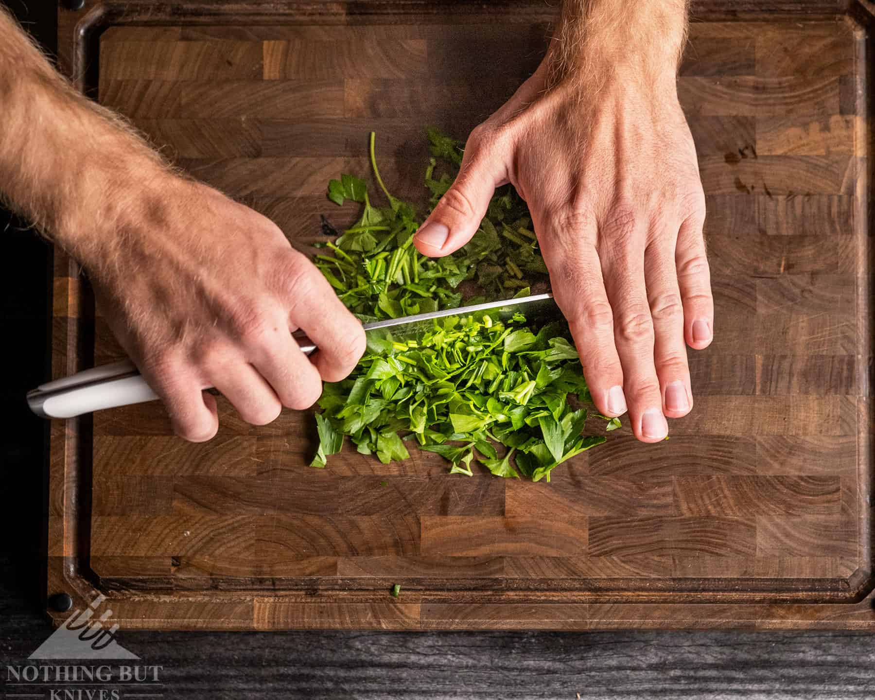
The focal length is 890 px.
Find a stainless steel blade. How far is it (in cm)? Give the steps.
Position in the image: (426, 320)
Edge pixels: (297, 341), (555, 302)
Span in the image = √((555 − 297)² + (341 − 302)²) = 261 px
Actual span ≈ 14.6 cm
Depth = focal length × actual span / span in the image = 890 × 14.6 / 261 = 49.8 cm
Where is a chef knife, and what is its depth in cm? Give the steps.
Position in the image: (136, 390)
Edge pixels: (31, 403), (552, 298)
Span in the image = √((552 − 31)² + (403 − 298)²) = 531 px
Actual span ≈ 26.8 cm
Depth = focal length × actual span / span in the image = 890 × 26.8 / 531 = 44.9 cm
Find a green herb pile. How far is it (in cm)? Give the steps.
Position in the image: (456, 353)
Edge pixels: (372, 135), (516, 476)
Span in the image = √((516 − 372)² + (476 − 135)²) = 370 px
Actual span ≈ 21.4 cm
Depth = focal length × actual span / span in the image = 890 × 21.4 / 370 = 51.5 cm
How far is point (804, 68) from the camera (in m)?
0.53
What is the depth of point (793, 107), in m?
0.53
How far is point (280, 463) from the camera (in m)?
0.53
